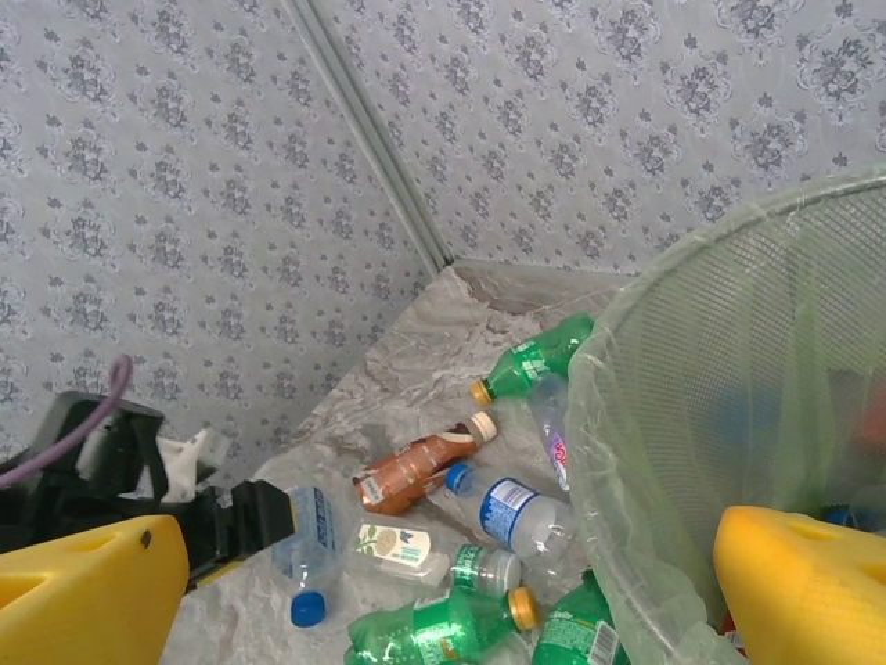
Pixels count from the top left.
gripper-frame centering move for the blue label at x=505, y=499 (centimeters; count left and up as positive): [-5.4, -26.6]
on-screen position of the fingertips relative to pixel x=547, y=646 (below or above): above
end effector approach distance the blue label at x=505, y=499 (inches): 11.8
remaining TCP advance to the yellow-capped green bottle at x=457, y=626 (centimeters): 21.0
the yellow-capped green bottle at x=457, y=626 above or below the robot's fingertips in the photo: below
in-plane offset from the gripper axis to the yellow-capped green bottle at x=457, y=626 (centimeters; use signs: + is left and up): [-1.0, -31.1]
